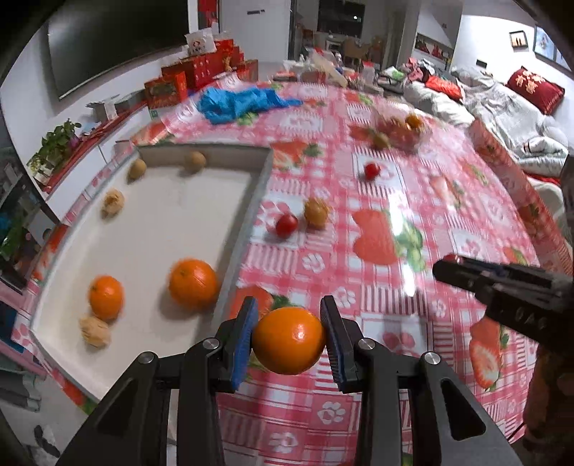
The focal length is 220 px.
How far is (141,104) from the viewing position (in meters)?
1.249

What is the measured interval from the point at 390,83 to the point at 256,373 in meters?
2.600

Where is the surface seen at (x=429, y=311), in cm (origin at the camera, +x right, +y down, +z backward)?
(12.9, 6.1, -16.7)

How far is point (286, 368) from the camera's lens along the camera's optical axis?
0.281ft

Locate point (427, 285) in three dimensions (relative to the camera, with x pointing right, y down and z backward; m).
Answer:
(0.134, 0.039, -0.183)

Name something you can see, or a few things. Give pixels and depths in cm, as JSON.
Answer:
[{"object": "orange", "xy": [289, 341], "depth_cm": 8.7}, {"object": "white tray", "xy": [151, 229], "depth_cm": 20.1}]

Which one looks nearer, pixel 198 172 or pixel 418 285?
pixel 418 285

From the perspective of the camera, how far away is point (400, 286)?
0.596ft

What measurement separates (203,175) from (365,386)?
0.882 feet

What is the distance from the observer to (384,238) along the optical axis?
0.700 feet

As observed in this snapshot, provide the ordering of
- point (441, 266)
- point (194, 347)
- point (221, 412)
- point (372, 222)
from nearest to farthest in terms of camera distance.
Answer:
1. point (194, 347)
2. point (221, 412)
3. point (441, 266)
4. point (372, 222)

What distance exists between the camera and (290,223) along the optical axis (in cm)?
19.7

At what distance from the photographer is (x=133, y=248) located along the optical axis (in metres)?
0.187

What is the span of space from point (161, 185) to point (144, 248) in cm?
9.6

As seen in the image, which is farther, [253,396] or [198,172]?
[198,172]

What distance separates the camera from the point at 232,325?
9.3 centimetres

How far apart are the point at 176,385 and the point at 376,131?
43.0cm

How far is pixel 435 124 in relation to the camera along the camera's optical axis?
1.529ft
